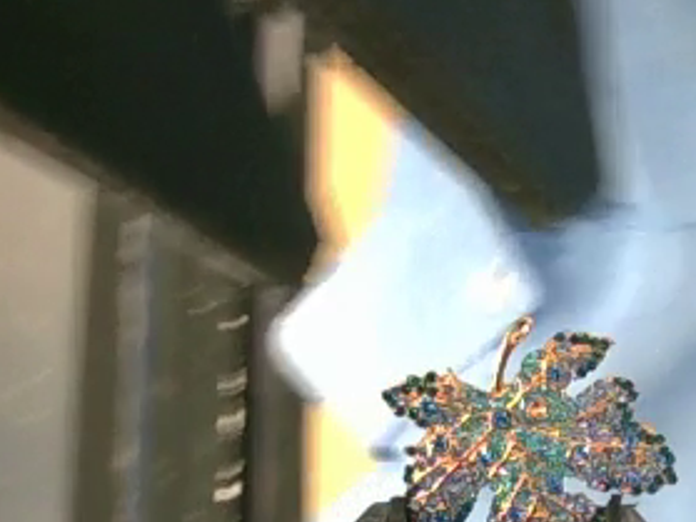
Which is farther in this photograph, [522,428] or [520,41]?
[522,428]

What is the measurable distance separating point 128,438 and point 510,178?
0.322 metres

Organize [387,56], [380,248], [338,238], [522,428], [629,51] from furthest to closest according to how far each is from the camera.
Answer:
[338,238] > [380,248] > [629,51] > [522,428] > [387,56]

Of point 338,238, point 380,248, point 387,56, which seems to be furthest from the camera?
point 338,238

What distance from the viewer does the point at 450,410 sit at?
0.137 m

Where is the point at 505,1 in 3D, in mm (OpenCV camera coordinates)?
(16, -25, 100)

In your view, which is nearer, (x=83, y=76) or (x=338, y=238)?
(x=83, y=76)

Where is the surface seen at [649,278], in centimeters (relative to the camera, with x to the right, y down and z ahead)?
(6.6, 0.3, 21.0)

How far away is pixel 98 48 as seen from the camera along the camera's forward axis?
0.144 metres

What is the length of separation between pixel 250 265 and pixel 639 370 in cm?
9.3

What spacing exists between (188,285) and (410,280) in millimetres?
168

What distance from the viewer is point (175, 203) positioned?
0.481ft

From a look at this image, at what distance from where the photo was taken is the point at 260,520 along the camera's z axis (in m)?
0.340

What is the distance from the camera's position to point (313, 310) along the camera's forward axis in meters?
0.266

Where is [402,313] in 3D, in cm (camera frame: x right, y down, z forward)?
(1.4, 1.3, 24.1)

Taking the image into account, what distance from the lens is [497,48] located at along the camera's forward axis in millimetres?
98

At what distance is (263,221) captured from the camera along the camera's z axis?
0.506 ft

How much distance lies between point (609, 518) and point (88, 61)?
0.093 metres

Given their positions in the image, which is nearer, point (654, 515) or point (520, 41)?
point (520, 41)

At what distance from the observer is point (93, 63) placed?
0.143 m

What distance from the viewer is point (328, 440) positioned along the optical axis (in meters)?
0.317

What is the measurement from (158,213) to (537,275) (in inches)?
3.89
